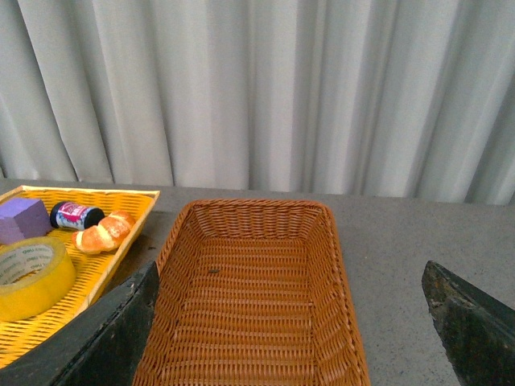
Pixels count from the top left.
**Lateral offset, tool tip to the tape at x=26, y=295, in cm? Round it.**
Left by 30 cm

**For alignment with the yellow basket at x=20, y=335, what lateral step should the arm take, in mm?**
Left by 299 mm

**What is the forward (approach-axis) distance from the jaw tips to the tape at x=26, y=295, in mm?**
205 mm

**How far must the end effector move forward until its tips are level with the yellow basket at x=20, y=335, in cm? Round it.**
17 cm

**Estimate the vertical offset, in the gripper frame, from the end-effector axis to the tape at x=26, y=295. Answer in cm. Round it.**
Down by 24 cm

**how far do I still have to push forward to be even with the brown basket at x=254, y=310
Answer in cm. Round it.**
21 cm

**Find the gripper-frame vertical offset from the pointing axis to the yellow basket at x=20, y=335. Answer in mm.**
Down by 273 mm

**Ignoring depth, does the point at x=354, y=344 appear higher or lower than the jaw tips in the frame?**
Lower

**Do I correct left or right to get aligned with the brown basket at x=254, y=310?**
Left

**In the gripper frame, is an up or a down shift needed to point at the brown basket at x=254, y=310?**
Down

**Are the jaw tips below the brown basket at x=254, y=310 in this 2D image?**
No

